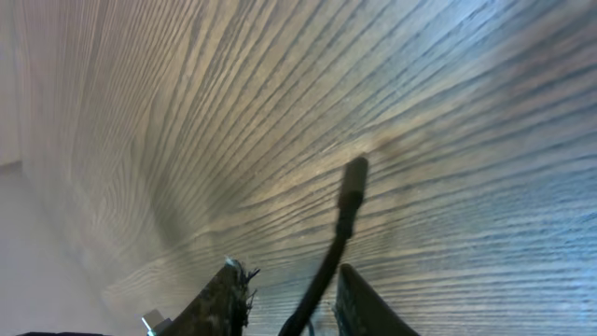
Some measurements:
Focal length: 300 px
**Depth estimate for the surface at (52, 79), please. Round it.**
0.40 m

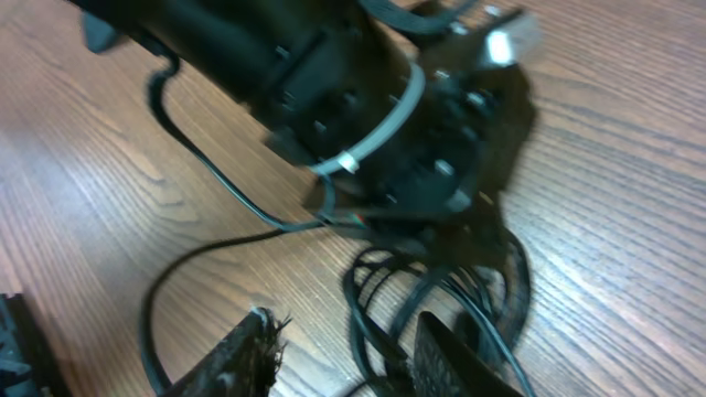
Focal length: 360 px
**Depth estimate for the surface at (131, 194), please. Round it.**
0.38 m

